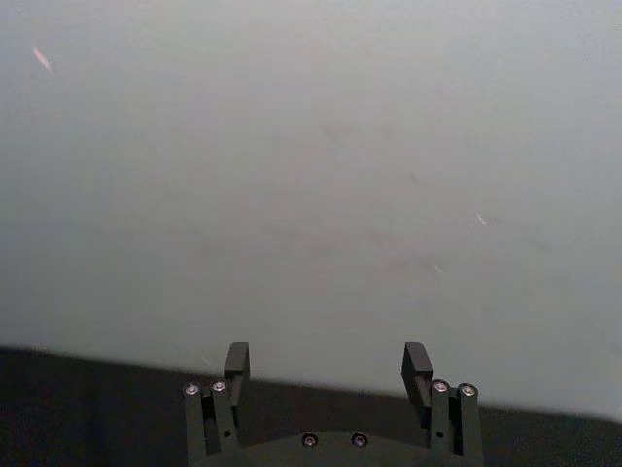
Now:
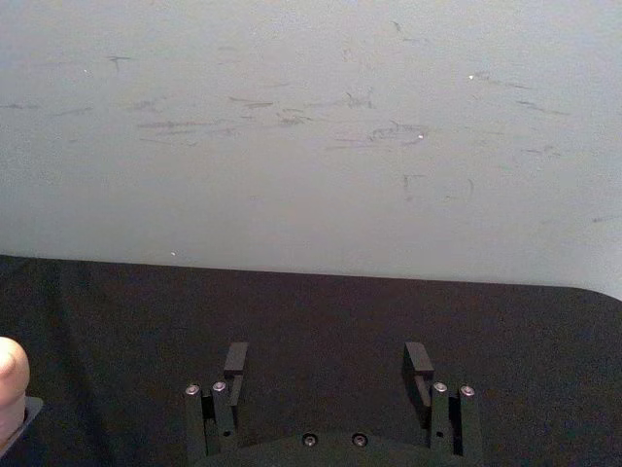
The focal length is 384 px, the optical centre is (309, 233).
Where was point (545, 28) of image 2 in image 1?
[545, 184]
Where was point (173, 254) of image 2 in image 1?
[205, 361]
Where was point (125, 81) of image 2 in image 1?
[178, 213]
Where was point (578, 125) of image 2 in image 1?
[586, 264]
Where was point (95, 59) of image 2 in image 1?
[155, 196]
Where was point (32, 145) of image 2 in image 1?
[93, 260]
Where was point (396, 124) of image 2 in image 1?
[414, 257]
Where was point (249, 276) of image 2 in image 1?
[275, 388]
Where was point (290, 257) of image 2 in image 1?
[315, 370]
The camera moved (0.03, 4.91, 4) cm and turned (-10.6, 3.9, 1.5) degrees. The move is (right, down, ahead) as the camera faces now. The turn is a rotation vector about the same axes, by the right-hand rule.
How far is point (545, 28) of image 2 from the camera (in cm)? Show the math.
Match in image 1: (545, 184)
Lens distortion: small
With the camera's turn undone = (545, 184) rotated by (10.6, -3.9, -1.5) degrees = (517, 107)
Shift in y = 107 - 28 = 79 px
Pixels from centre = 107 - 233 = -126 px
Depth = (focal length * move down - pixels from centre * move ahead) / shift = (384 * 4.91 - (-126) * 4) / 79 = (1885.44 - (-504)) / 79 = 2389.44 / 79 = 30.2 cm
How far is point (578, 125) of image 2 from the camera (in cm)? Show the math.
Match in image 1: (586, 264)
Lens distortion: small
With the camera's turn undone = (586, 264) rotated by (10.6, -3.9, -1.5) degrees = (549, 186)
Shift in y = 186 - 125 = 61 px
Pixels from centre = 186 - 233 = -47 px
Depth = (focal length * move down - pixels from centre * move ahead) / shift = (384 * 4.91 - (-47) * 4) / 61 = (1885.44 - (-188)) / 61 = 2073.44 / 61 = 34.0 cm
